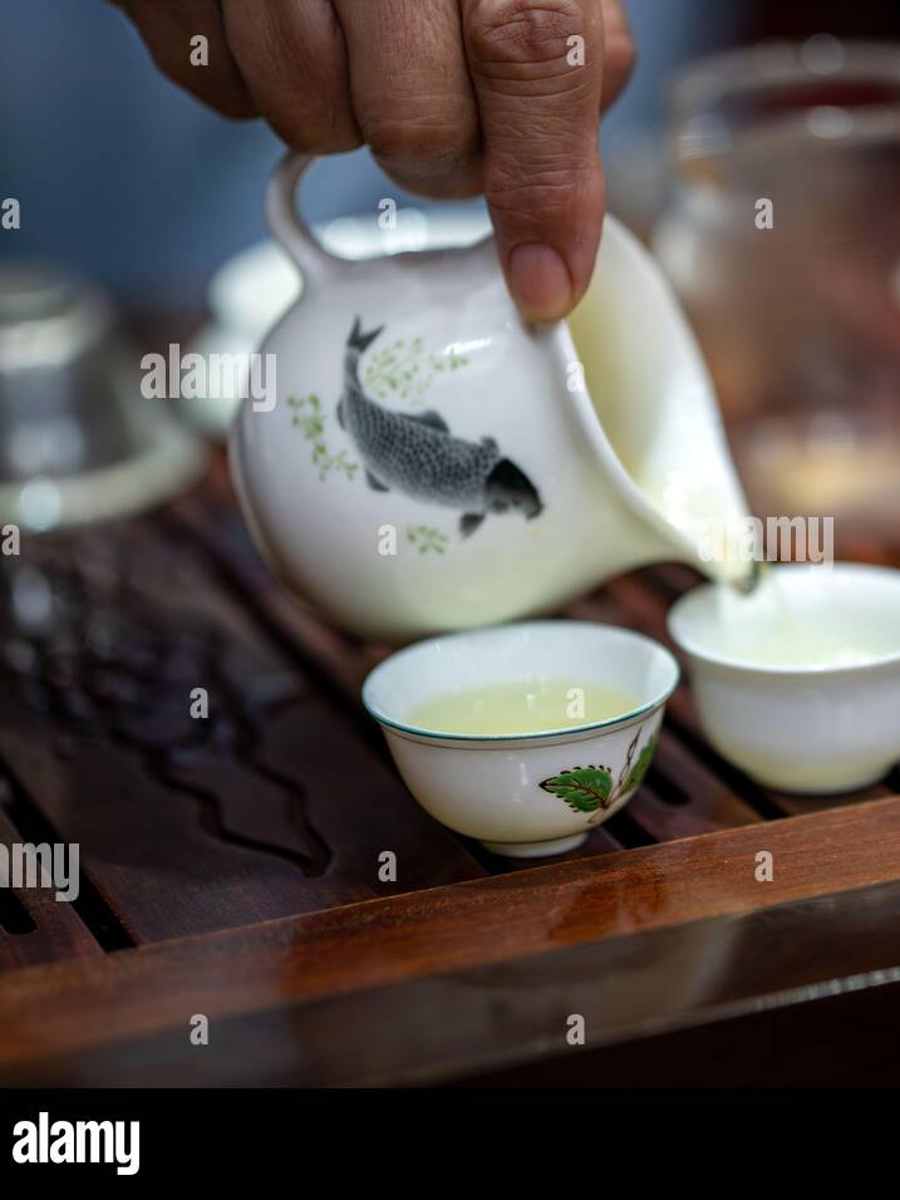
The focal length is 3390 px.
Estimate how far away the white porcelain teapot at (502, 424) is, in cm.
68.1
